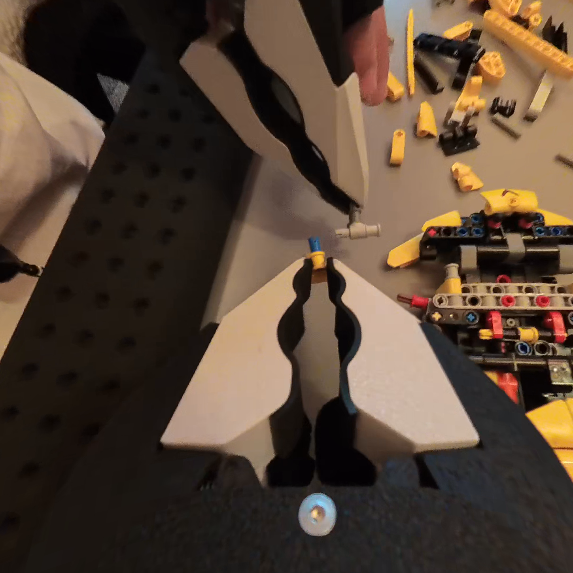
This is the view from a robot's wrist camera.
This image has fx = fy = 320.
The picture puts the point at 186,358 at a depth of nine centimetres.
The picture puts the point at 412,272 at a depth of eighteen centimetres.
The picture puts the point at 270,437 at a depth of seven centimetres.
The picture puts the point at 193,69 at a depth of fourteen centimetres.
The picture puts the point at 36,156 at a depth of twenty-two centimetres.
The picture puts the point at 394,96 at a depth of twenty-two centimetres.
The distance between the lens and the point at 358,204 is sixteen centimetres.
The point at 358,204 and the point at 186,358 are twelve centimetres apart.
